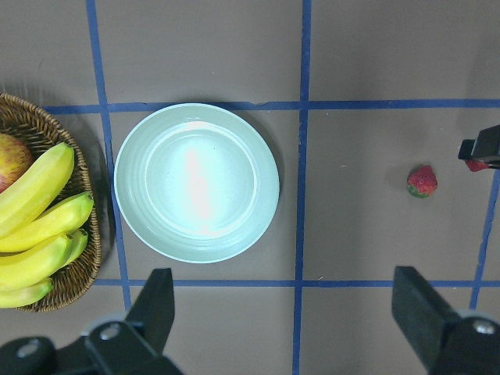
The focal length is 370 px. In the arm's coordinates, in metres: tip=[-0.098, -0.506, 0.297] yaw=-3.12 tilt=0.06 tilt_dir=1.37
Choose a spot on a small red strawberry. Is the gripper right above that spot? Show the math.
Small red strawberry: at (423, 183)
Spot straight below the gripper: (274, 158)
Offset right in the picture ~ 0.172 m
Offset up in the picture ~ -0.031 m
Picture right, in the arm's axes = (cos(yaw), sin(yaw)) = (cos(-3.12), sin(-3.12)) = (-1.000, -0.022)
Picture up, in the arm's axes = (-sin(yaw), cos(yaw)) = (0.022, -1.000)
Move = offset right * picture right + offset up * picture up = 0.172 * (-1.000, -0.022) + (-0.031) * (0.022, -1.000) = (-0.173, 0.027) m
New position = tip + move = (-0.098, -0.506) + (-0.173, 0.027) = (-0.271, -0.479) m
Distance to move = sqrt((-0.173)**2 + 0.027**2) = 0.175 m
Lined up (within 0.02 m)? 0.175 >= 0.02, so no
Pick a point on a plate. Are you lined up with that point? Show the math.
Plate: at (197, 180)
Spot straight below the gripper: (274, 158)
Offset right in the picture ~ -0.095 m
Offset up in the picture ~ -0.029 m
Picture right, in the arm's axes = (cos(yaw), sin(yaw)) = (cos(-3.12), sin(-3.12)) = (-1.000, -0.022)
Picture up, in the arm's axes = (-sin(yaw), cos(yaw)) = (0.022, -1.000)
Move = offset right * picture right + offset up * picture up = -0.095 * (-1.000, -0.022) + (-0.029) * (0.022, -1.000) = (0.094, 0.031) m
New position = tip + move = (-0.098, -0.506) + (0.094, 0.031) = (-0.004, -0.475) m
Distance to move = sqrt(0.094**2 + 0.031**2) = 0.099 m
Lined up (within 0.02 m)? 0.099 >= 0.02, so no
